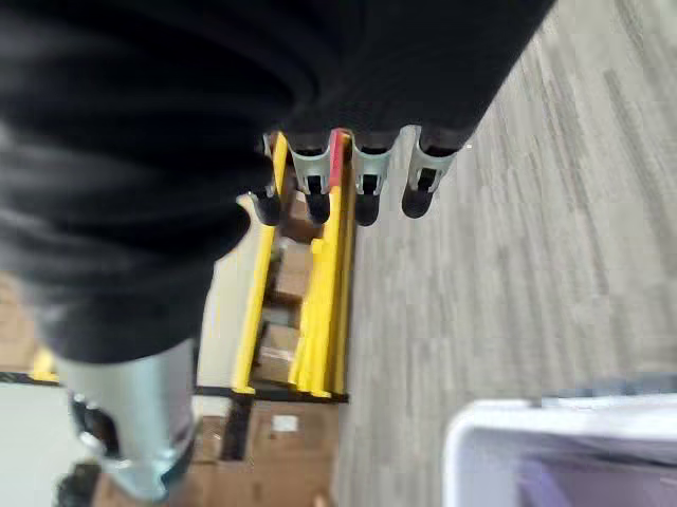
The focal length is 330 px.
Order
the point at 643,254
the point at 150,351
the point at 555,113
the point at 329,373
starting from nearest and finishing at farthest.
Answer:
the point at 150,351 → the point at 643,254 → the point at 555,113 → the point at 329,373

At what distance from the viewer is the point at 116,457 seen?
0.145 m

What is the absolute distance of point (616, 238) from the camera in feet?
2.393

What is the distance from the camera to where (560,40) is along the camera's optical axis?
3.079 feet

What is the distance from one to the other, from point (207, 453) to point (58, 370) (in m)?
1.668

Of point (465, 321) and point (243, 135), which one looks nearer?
point (243, 135)

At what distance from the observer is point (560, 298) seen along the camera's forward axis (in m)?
0.821

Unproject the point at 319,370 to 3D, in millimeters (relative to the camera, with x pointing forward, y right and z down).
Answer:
(1636, -14, 489)

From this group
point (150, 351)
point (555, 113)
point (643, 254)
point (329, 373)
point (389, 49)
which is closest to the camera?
point (389, 49)

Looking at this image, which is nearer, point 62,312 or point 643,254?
point 62,312

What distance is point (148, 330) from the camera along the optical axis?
0.322 ft

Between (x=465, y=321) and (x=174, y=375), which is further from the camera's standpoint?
(x=465, y=321)

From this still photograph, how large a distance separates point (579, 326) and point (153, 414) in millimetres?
916

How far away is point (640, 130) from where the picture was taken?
0.716m

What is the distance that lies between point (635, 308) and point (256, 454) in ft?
4.977

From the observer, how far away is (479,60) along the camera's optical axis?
0.070 metres

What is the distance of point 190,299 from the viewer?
0.335ft

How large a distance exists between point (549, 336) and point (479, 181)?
0.567m

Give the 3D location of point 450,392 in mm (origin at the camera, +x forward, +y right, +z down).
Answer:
(1091, 414, 397)

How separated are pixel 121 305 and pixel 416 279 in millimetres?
1368

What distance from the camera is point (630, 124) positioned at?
0.736 meters

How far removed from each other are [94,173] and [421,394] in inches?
52.01

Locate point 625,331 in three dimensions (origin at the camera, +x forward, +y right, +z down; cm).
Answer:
(68.4, 62.1, 12.4)
